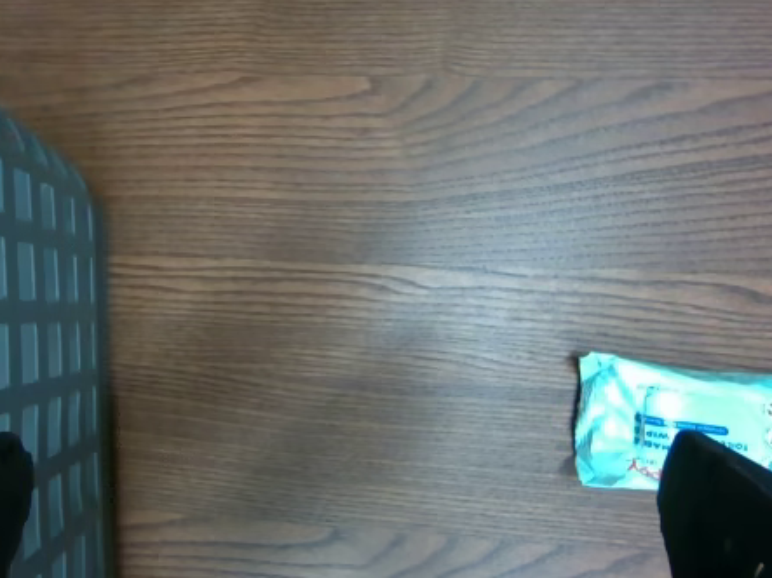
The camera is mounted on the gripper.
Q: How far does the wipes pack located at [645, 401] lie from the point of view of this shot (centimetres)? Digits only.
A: 31.3
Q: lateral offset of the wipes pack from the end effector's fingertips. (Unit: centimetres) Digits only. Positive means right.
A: 17.7
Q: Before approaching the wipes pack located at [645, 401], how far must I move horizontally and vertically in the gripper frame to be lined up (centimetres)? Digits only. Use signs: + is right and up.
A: 17.7, -13.3
